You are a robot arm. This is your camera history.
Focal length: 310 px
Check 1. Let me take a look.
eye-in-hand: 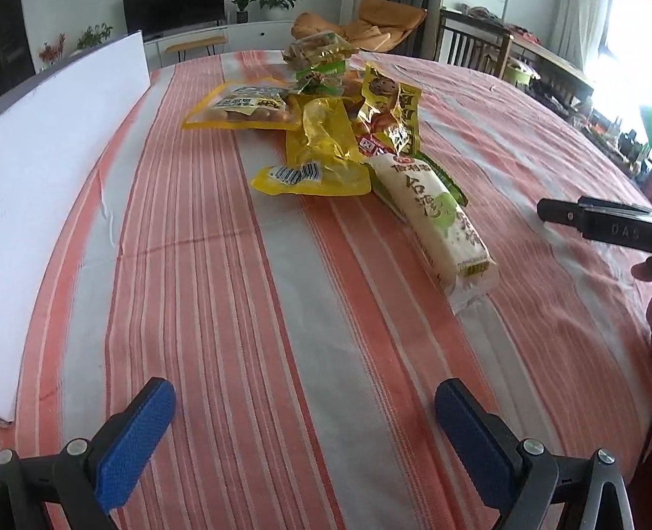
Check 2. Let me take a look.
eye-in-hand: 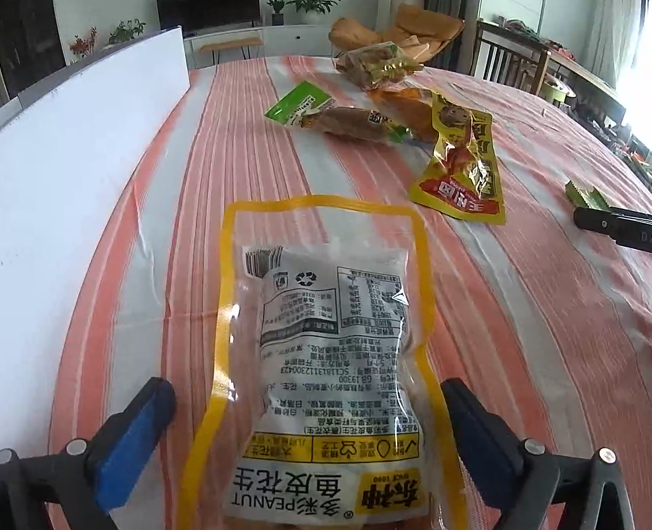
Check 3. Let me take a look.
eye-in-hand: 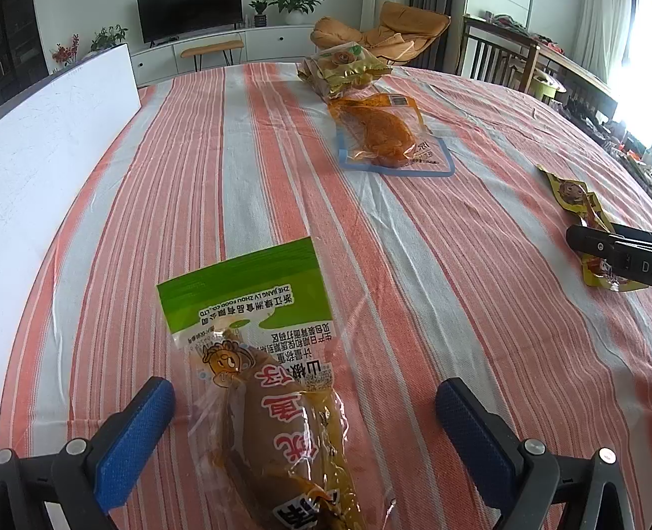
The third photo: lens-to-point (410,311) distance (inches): 5.3
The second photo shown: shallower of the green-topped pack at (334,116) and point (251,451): point (251,451)
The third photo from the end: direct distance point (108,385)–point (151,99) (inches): 14.8
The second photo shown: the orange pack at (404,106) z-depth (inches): 10.8
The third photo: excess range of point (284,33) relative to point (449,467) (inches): 74.5
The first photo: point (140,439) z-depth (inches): 2.8
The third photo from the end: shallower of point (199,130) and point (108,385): point (108,385)
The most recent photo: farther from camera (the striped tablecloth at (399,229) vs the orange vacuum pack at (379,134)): orange vacuum pack
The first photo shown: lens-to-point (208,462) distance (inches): 3.4
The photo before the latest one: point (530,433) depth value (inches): 3.8
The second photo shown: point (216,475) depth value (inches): 3.3
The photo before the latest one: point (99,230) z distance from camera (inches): 6.1
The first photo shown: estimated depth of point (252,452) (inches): 3.6
